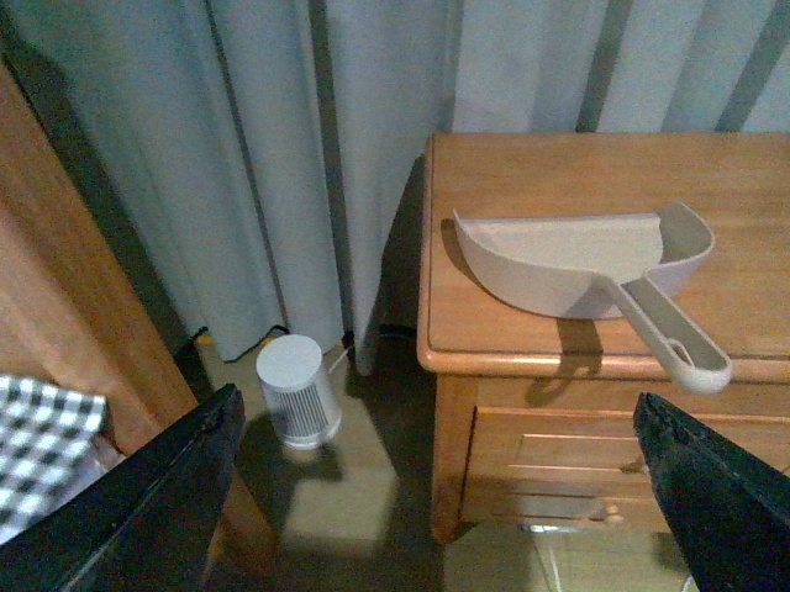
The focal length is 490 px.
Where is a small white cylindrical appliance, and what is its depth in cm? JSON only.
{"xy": [296, 390], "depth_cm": 78.0}
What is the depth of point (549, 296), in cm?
40.3
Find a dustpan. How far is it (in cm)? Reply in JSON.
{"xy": [568, 254], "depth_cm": 48.2}
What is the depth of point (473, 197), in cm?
56.3
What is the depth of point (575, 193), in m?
0.568
